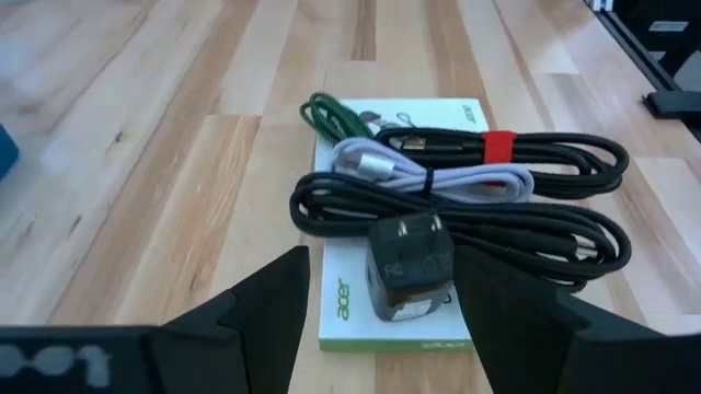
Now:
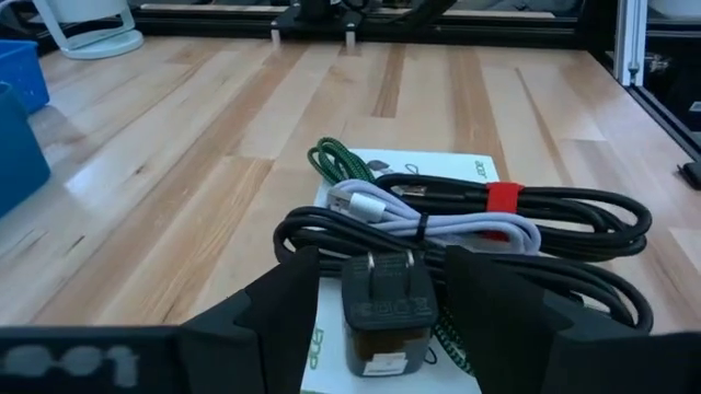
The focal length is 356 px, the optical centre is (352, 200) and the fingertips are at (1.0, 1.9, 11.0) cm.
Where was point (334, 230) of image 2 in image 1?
[349, 193]
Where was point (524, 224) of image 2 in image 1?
[520, 173]
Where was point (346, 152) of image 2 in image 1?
[339, 106]
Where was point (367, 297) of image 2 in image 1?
[396, 257]
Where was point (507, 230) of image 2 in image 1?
[507, 180]
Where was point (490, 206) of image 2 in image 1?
[487, 156]
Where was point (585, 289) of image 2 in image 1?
[577, 230]
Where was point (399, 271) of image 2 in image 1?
[422, 231]
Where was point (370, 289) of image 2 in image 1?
[399, 250]
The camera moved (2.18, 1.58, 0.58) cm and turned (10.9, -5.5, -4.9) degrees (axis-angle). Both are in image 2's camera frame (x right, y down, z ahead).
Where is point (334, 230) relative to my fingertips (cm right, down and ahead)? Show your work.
In image 1: (349, 193)
Lens distortion: small
Without the rotation = (349, 193) rotated by (-10.9, 5.5, 4.9) degrees = (381, 263)
Parallax in x = 381 − 334 = 47 px
Pixels from centre = 381 − 352 = 29 px
Depth = (focal length × move right − pixels from centre × move ahead) / parallax = (356 × 2.18 − 29 × 0.58) / 47 = (776.08 − 16.82) / 47 = 759.26 / 47 = 16.2 cm
Right of the camera = (x − centre x) × depth / focal length = (334 − 352) × 16.2 / 356 = -0.8 cm
Down from the camera = (y − centre y) × depth / focal length = (230 − 200) × 16.2 / 356 = 1.4 cm
From the fingertips = (right, down, depth) − fingertips = (-0.8, 1.4, 16.2) − (1.0, 1.9, 11.0) = (-1.8, -0.5, 5.2) cm
Is that point where the fingertips would close? no
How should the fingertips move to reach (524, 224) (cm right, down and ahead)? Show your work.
In image 1: (520, 173)
Lens distortion: small
Without the rotation = (520, 173) rotated by (-10.9, 5.5, 4.9) degrees = (564, 258)
Parallax in x = 564 − 524 = 40 px
Pixels from centre = 564 − 352 = 212 px
Depth = (focal length × move right − pixels from centre × move ahead) / parallax = (356 × 2.18 − 212 × 0.58) / 40 = (776.08 − 122.96) / 40 = 653.12 / 40 = 16.3 cm
Right of the camera = (x − centre x) × depth / focal length = (524 − 352) × 16.3 / 356 = 7.9 cm
Down from the camera = (y − centre y) × depth / focal length = (224 − 200) × 16.3 / 356 = 1.1 cm
From the fingertips = (right, down, depth) − fingertips = (7.9, 1.1, 16.3) − (1.0, 1.9, 11.0) = (6.9, -0.8, 5.3) cm
Is that point where the fingertips would close? no
